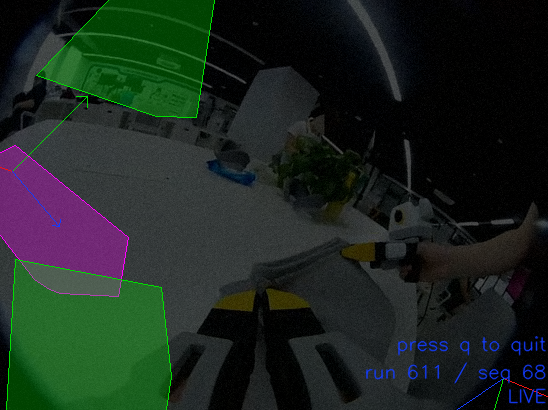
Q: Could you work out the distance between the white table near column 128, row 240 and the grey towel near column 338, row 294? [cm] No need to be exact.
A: 25 cm
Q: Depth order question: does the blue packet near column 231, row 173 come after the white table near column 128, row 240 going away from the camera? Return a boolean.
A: true
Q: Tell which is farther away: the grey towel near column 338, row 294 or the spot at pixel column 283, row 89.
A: the spot at pixel column 283, row 89
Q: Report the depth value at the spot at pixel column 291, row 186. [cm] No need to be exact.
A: 66 cm
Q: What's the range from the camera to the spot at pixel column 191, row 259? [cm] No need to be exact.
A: 20 cm
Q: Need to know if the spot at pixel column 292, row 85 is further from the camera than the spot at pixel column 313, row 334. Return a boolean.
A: true
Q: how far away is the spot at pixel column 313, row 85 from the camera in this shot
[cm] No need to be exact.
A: 333 cm
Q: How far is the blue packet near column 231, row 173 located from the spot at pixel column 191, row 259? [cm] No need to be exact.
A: 43 cm
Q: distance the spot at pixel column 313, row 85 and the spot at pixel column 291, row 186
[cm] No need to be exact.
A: 390 cm
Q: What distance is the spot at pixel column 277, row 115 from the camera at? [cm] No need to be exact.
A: 315 cm
